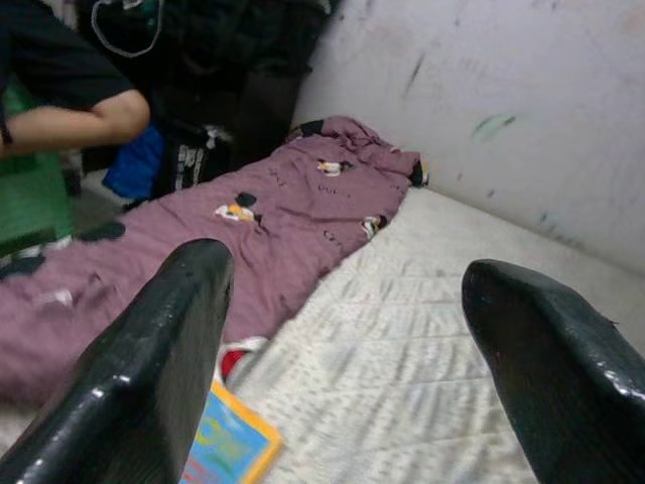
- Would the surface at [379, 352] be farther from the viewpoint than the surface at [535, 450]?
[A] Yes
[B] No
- A
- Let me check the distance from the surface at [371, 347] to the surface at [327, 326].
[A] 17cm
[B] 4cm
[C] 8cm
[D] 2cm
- C
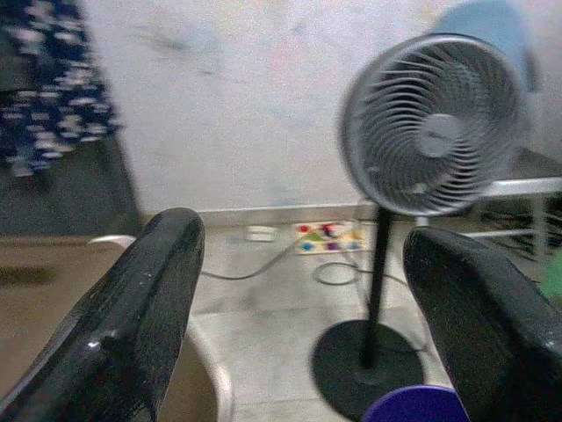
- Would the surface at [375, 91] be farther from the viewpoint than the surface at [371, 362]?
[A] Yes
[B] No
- B
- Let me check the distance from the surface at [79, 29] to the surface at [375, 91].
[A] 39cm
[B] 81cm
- B
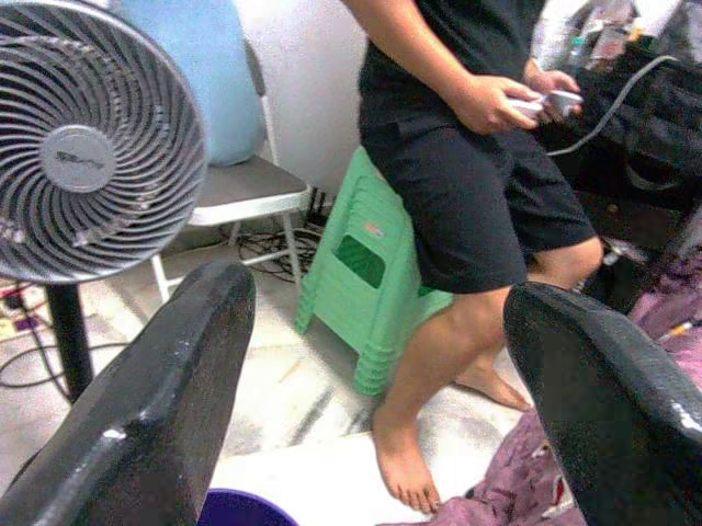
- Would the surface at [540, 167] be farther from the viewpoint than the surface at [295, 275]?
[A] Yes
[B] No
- B
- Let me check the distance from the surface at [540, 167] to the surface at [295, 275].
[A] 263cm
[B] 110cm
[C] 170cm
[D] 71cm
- D
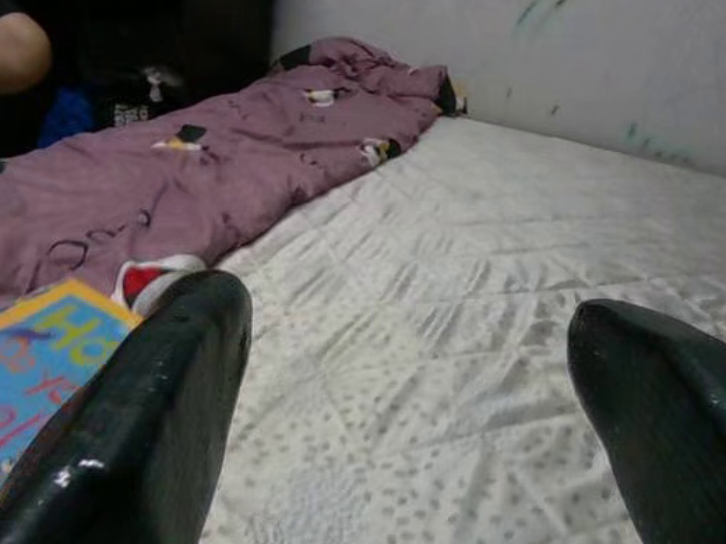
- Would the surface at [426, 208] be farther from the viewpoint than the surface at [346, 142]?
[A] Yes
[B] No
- B
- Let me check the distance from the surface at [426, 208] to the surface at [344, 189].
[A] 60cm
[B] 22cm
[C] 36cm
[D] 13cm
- D
